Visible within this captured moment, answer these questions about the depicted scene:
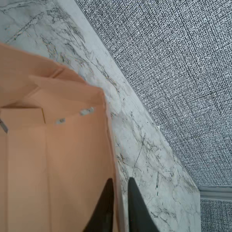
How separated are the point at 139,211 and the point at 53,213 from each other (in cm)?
16.4

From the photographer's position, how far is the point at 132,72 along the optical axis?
15.99 inches

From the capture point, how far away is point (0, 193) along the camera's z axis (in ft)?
0.500

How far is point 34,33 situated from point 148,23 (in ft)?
0.855

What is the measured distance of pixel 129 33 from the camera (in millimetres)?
356

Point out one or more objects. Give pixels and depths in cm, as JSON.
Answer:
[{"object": "cardboard", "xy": [22, 160], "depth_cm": 17.3}]

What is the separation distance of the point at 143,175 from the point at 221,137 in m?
0.275

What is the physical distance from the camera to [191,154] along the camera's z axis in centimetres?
46.4

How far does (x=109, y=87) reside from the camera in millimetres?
339

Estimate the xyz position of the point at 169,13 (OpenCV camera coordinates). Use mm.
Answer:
(129, -228, 296)

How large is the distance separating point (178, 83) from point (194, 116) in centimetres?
11.3

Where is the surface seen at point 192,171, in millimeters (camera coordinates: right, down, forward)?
(299, 203, 497)

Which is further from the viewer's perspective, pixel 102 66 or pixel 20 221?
pixel 102 66

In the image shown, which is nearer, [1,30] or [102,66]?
[1,30]

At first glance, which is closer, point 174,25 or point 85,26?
point 174,25

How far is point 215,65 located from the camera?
1.021 ft

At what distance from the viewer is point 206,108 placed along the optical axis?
0.363 m

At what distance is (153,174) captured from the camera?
1.179 ft
